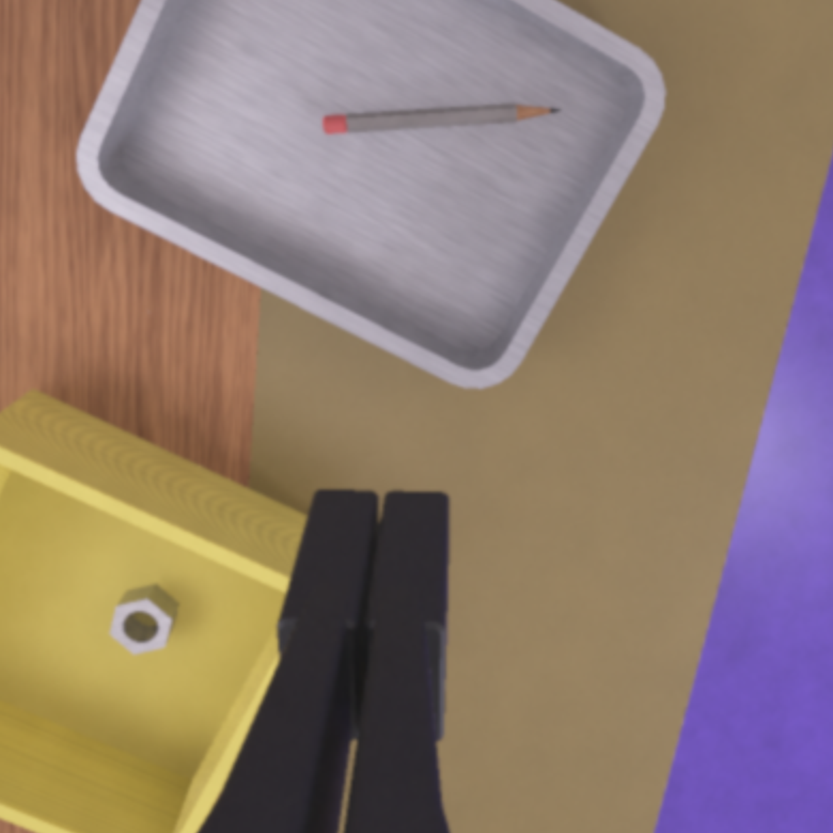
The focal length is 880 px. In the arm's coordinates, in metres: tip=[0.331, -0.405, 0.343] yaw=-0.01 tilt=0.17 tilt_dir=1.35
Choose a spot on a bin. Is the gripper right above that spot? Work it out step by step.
Bin: at (41, 656)
Going straight down, the gripper lands at: (418, 234)
Gap right in the picture ≈ -0.180 m
Gap up in the picture ≈ -0.208 m
Picture right, in the arm's axes = (cos(yaw), sin(yaw)) = (cos(-0.01), sin(-0.01)) = (1.000, -0.010)
Picture up, in the arm's axes = (-sin(yaw), cos(yaw)) = (0.010, 1.000)
Move = gap right · picture right + gap up · picture up = -0.180 · (1.000, -0.010) + (-0.208) · (0.010, 1.000) = (-0.182, -0.206) m
Goal = tip + move = (0.331, -0.405) + (-0.182, -0.206) = (0.149, -0.611) m
Length of the move = √((-0.182)² + (-0.206)²) = 0.275 m
Lined up (within 0.02 m)? 0.275 ≥ 0.02, so no
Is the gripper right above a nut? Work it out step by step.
Nut: at (137, 631)
Going straight down, the gripper lands at: (418, 234)
Gap right in the picture ≈ -0.131 m
Gap up in the picture ≈ -0.189 m
Picture right, in the arm's axes = (cos(yaw), sin(yaw)) = (cos(-0.01), sin(-0.01)) = (1.000, -0.010)
Picture up, in the arm's axes = (-sin(yaw), cos(yaw)) = (0.010, 1.000)
Move = gap right · picture right + gap up · picture up = -0.131 · (1.000, -0.010) + (-0.189) · (0.010, 1.000) = (-0.133, -0.188) m
Goal = tip + move = (0.331, -0.405) + (-0.133, -0.188) = (0.198, -0.593) m
Length of the move = √((-0.133)² + (-0.188)²) = 0.230 m
Lined up (within 0.02 m)? 0.230 ≥ 0.02, so no
